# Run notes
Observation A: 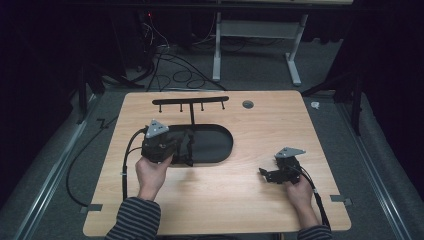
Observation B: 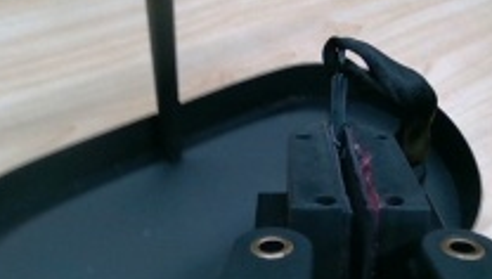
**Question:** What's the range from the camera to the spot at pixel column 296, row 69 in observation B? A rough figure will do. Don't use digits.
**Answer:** Thirteen inches.

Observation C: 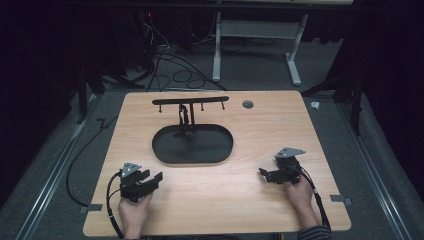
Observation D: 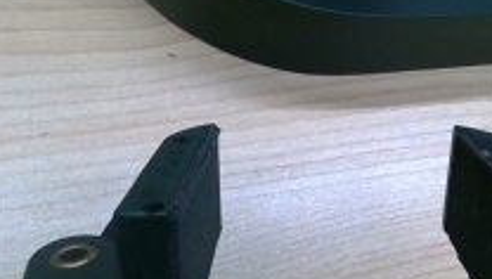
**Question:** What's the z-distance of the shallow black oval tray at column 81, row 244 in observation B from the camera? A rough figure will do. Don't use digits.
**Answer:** Eleven inches.

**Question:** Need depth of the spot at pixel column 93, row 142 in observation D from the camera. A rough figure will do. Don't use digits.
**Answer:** Six inches.

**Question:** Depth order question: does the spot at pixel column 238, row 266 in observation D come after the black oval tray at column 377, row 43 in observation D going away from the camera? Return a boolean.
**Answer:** False

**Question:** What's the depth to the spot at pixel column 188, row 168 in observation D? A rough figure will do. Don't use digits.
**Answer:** Three inches.

